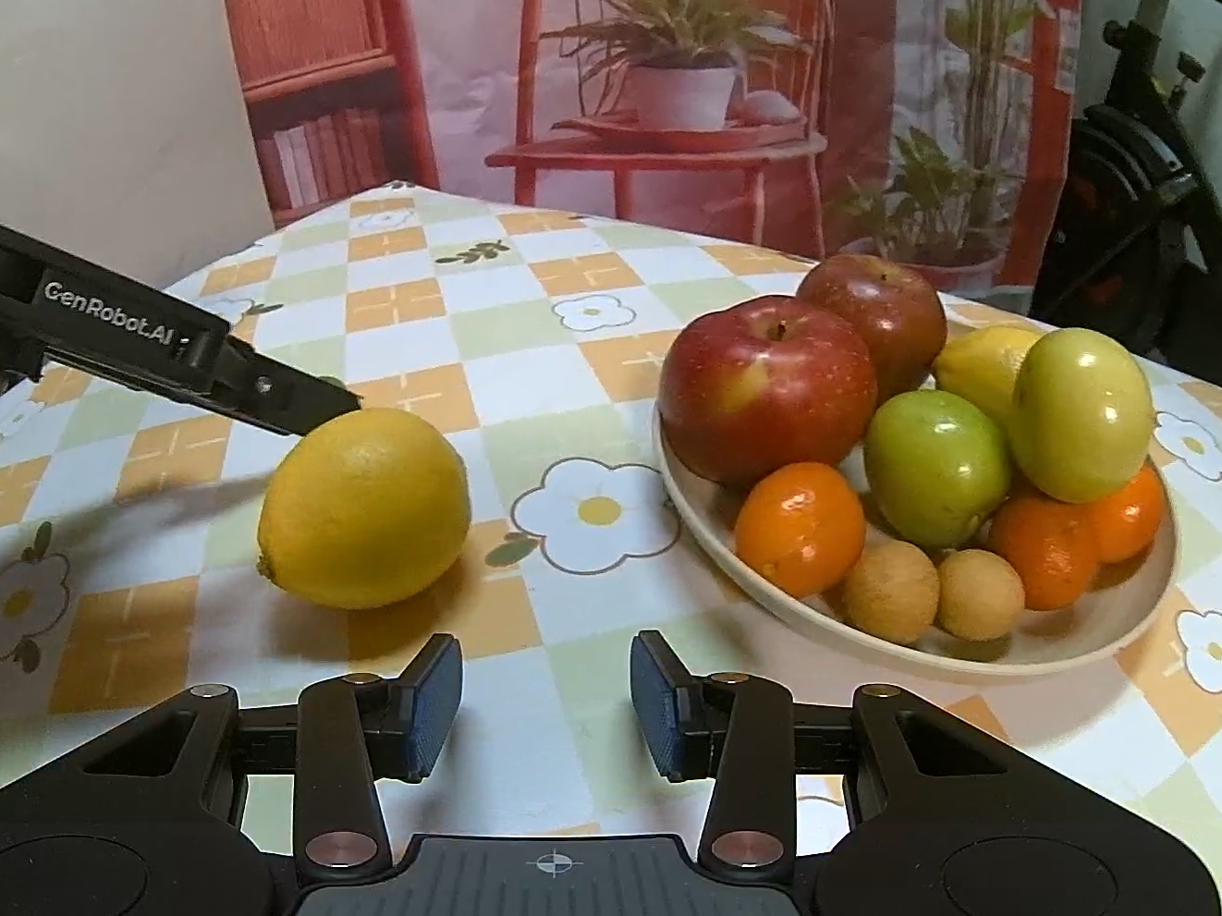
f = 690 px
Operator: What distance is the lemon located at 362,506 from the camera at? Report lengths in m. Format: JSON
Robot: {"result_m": 0.173}
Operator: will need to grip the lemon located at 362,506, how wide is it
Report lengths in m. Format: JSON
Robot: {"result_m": 0.059}
